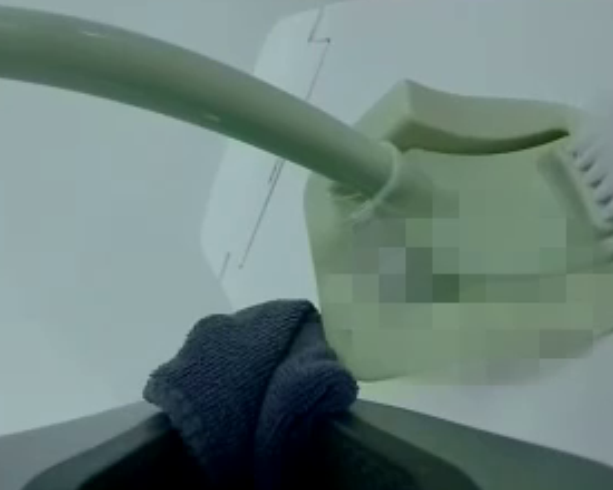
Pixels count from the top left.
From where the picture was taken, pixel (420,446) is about 2.8 inches away.
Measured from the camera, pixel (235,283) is 17.8 inches away.
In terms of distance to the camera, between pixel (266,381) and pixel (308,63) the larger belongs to pixel (308,63).
